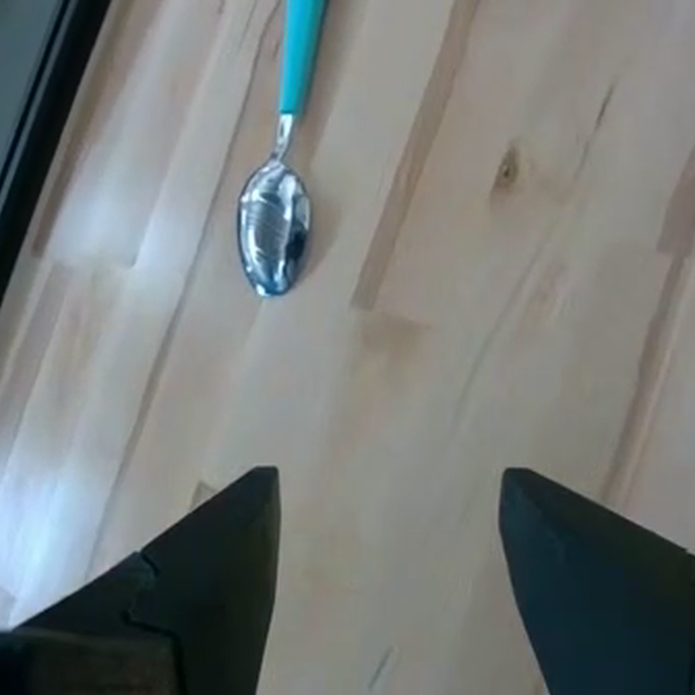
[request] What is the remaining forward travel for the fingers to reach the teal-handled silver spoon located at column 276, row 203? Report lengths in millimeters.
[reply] 212 mm
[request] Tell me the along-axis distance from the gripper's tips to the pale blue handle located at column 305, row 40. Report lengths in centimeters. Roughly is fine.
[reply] 25 cm
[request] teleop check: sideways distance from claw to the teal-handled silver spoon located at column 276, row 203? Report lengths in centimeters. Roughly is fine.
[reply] left 4 cm
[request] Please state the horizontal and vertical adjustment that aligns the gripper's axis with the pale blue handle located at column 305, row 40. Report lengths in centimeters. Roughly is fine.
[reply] left 2 cm, up 10 cm
